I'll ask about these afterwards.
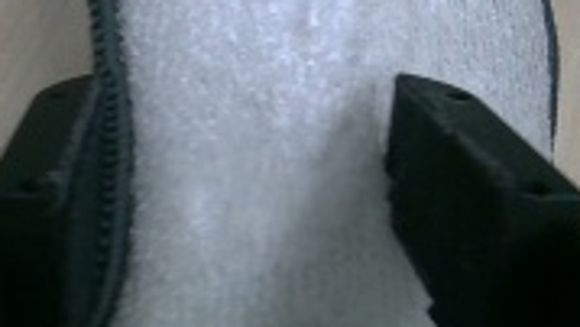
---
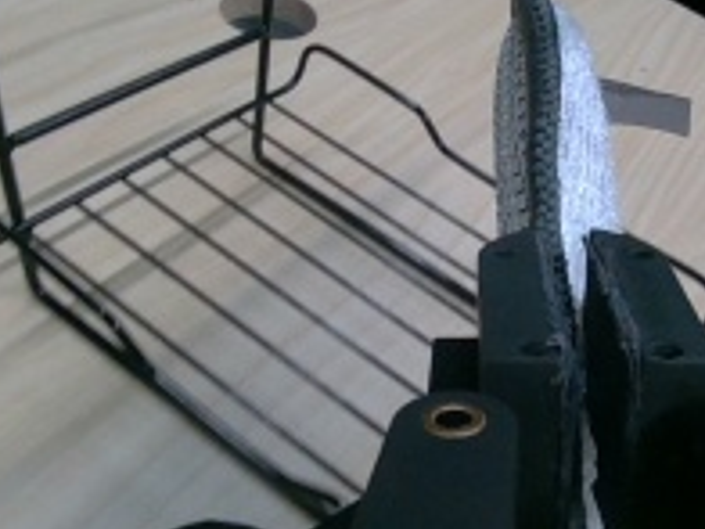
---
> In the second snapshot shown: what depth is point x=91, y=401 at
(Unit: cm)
Approximately 26.0 cm
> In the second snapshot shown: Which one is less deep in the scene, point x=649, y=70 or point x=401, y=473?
Point x=401, y=473
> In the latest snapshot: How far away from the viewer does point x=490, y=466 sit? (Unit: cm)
Approximately 6.5 cm
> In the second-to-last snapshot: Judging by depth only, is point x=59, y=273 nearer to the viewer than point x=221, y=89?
Yes
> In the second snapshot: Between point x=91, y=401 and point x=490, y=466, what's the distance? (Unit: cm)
Approximately 21.6 cm
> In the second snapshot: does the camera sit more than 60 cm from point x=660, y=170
No
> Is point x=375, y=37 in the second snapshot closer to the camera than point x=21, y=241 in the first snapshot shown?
No
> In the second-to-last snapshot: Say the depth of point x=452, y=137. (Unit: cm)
Approximately 8.5 cm
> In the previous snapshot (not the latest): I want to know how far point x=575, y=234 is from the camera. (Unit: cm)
Approximately 7.5 cm
